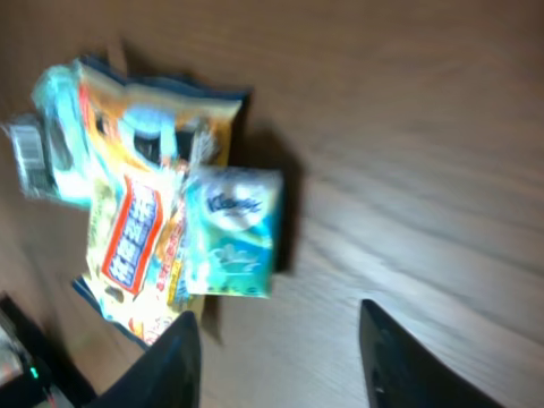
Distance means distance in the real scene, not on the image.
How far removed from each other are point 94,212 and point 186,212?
0.398ft

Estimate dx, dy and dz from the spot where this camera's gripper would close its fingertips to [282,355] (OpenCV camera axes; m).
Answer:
(0.008, 0.070, 0.159)

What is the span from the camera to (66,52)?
1.025 ft

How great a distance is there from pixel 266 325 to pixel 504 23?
0.21 metres

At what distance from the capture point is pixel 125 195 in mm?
261

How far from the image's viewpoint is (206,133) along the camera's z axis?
209 mm

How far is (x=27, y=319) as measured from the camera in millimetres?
626

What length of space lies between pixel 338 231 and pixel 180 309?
0.430 feet

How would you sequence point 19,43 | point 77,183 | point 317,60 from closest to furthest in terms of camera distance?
1. point 317,60
2. point 77,183
3. point 19,43

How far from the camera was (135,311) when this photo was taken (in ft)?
0.86

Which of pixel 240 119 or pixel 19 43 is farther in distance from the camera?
pixel 19 43

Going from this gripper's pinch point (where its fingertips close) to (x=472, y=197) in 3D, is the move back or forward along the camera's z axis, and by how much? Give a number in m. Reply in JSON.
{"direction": "forward", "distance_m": 0.056}

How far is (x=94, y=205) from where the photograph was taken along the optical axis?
28.3 cm

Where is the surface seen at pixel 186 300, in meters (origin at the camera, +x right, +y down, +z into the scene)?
(-0.060, 0.068, 0.258)

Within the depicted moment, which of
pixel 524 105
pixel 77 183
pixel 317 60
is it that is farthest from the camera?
pixel 77 183

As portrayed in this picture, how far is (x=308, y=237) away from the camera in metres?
0.21

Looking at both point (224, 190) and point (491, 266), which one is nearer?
point (491, 266)

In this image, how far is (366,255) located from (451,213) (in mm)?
49

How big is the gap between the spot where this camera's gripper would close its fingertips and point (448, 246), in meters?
0.11

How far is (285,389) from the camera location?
26.3cm

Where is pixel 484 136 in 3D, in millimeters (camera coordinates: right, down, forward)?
(82, -26, 142)

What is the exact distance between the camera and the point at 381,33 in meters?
0.15

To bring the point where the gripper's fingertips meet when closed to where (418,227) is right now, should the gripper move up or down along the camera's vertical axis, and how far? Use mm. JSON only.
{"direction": "up", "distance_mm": 24}

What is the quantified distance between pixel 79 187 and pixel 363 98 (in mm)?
243

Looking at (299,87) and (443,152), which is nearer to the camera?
(443,152)

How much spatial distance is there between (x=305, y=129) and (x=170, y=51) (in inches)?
4.39

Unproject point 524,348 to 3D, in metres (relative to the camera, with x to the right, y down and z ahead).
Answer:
(0.107, 0.061, 0.155)
